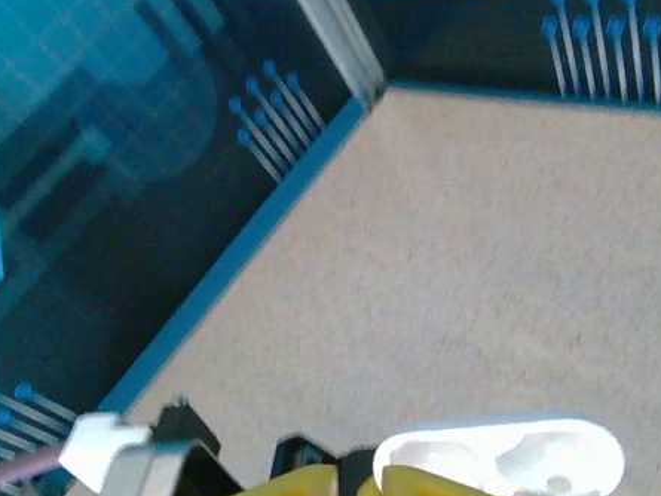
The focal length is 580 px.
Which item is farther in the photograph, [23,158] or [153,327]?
[153,327]

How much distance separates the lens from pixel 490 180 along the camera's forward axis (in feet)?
2.167

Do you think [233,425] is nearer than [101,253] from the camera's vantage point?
Yes

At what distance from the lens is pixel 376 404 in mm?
551

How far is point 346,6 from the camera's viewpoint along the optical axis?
2.725ft

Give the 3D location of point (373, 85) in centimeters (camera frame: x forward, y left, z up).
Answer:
(91.2, -6.7, 25.1)

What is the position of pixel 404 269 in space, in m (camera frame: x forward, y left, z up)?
(0.641, -0.082, -0.024)

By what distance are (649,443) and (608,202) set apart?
0.244 m

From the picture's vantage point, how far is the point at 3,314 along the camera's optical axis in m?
0.666

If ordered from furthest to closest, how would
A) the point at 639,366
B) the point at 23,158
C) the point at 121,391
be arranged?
the point at 121,391 > the point at 23,158 > the point at 639,366

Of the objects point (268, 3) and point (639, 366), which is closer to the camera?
point (639, 366)

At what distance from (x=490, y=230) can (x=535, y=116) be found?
0.562 feet

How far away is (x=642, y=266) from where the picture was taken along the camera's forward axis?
0.505 m

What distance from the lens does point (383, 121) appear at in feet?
2.743

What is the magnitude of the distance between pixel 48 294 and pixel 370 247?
0.385 metres

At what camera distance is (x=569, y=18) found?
0.614m

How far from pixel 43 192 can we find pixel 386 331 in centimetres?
41.4

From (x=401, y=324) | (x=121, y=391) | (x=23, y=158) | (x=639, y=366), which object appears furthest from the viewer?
(x=121, y=391)

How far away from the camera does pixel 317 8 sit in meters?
0.823

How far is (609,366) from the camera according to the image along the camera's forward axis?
0.465 metres

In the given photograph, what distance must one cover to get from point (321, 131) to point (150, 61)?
28.2 cm

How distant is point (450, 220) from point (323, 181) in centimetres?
22.6

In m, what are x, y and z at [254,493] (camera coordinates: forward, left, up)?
(0.077, 0.010, -0.033)
